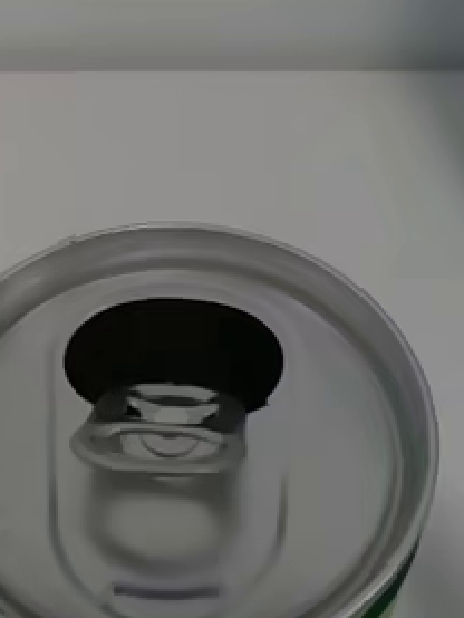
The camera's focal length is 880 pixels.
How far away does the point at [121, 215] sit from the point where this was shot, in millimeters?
Looks like 259 mm.

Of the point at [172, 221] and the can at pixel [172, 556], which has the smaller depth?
It's the can at pixel [172, 556].

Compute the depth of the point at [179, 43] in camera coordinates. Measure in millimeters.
The camera is 308 mm from the point at [179, 43].

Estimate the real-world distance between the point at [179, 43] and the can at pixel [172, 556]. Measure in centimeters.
About 25.7 cm apart.

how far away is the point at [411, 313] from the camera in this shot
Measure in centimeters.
Somewhere near 23.8 cm.

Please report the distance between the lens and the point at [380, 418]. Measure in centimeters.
I'd estimate 9.2 cm.

